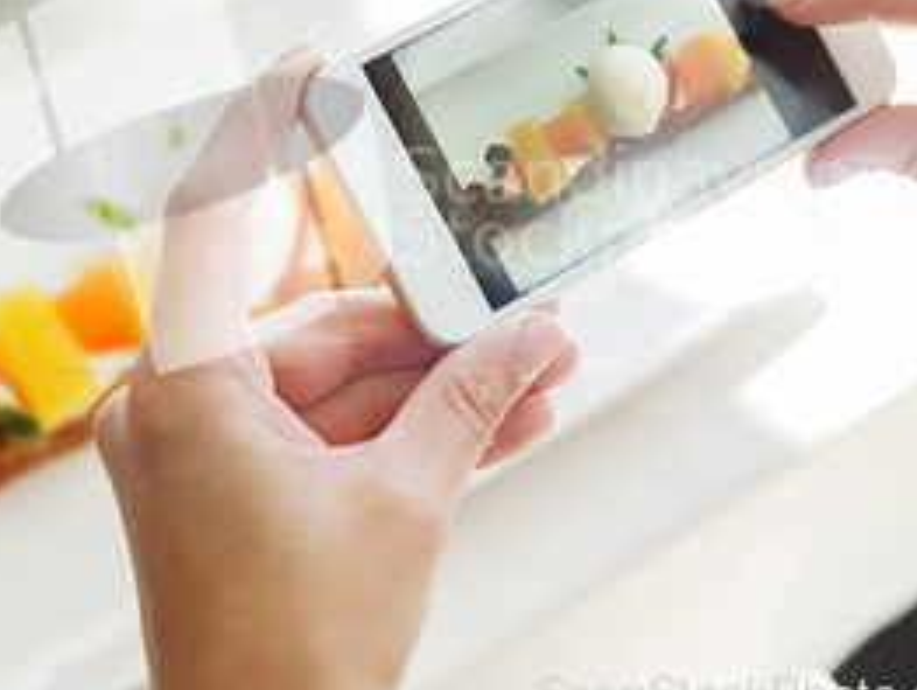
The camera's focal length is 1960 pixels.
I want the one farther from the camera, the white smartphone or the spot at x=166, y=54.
The spot at x=166, y=54
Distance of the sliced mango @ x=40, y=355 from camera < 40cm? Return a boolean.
False
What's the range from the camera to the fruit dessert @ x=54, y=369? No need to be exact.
About 50cm
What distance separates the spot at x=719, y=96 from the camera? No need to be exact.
About 49cm
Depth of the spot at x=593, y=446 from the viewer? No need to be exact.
About 50cm
